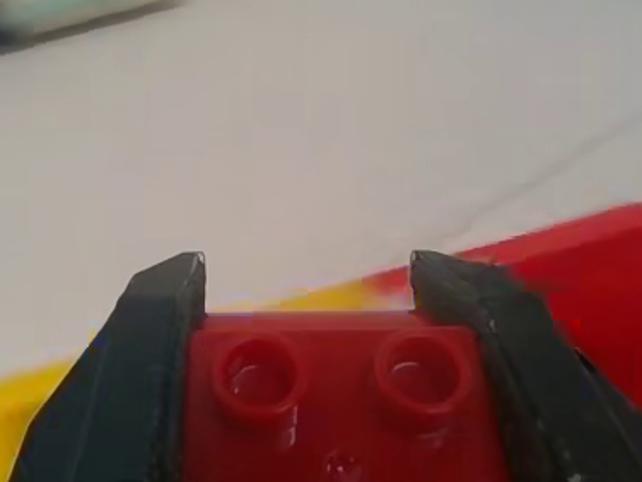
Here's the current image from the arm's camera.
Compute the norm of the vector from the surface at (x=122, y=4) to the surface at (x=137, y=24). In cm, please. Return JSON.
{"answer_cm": 1.9}

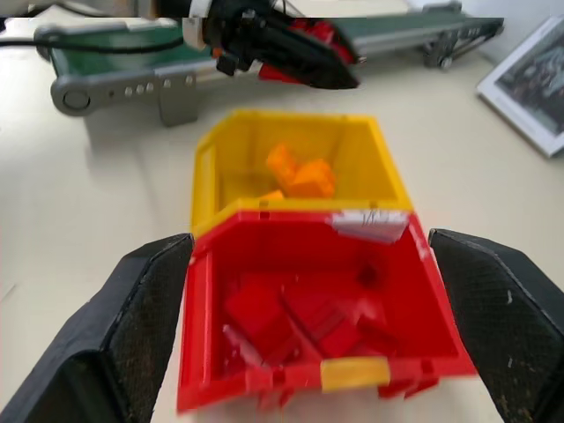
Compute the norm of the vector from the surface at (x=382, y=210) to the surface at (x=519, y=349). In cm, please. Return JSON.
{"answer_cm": 19.3}

